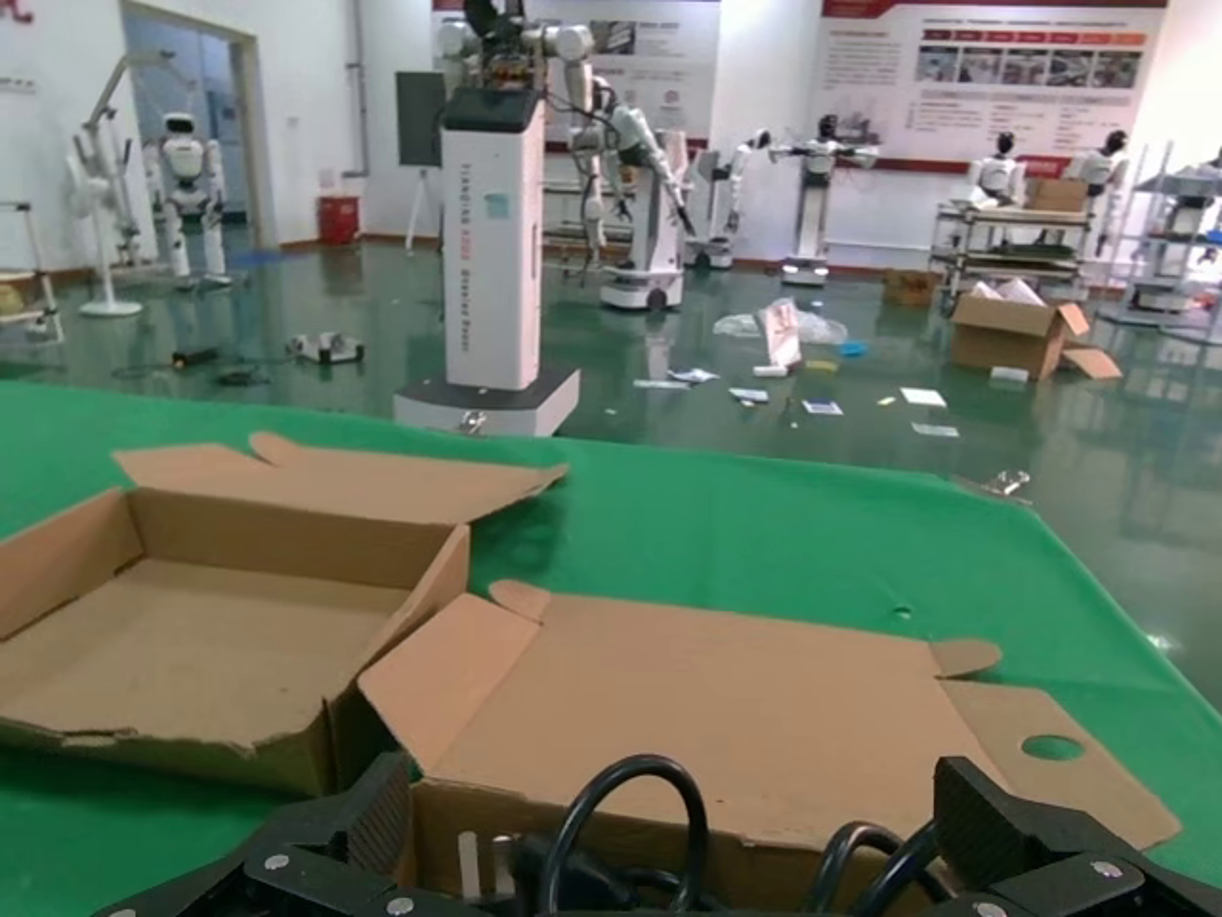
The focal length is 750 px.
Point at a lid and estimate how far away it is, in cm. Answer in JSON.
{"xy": [346, 482], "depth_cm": 63.2}
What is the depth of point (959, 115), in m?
6.165
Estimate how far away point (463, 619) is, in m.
0.407
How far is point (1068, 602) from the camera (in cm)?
53.1
